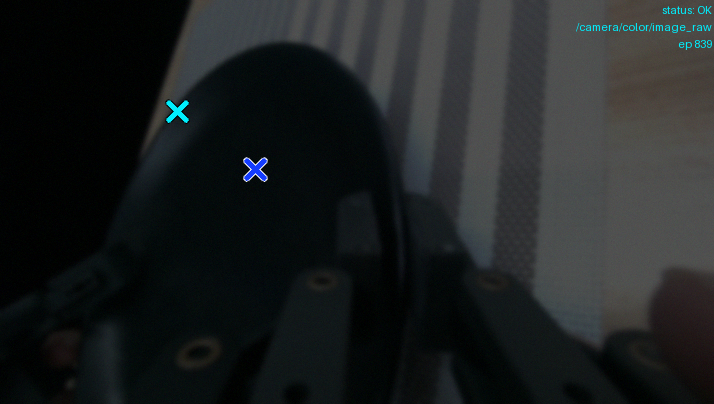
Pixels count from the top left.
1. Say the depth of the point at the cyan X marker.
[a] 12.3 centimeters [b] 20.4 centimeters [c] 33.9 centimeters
b
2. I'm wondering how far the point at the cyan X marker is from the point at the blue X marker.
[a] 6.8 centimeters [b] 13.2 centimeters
a
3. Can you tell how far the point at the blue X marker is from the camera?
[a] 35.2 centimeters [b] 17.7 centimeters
b
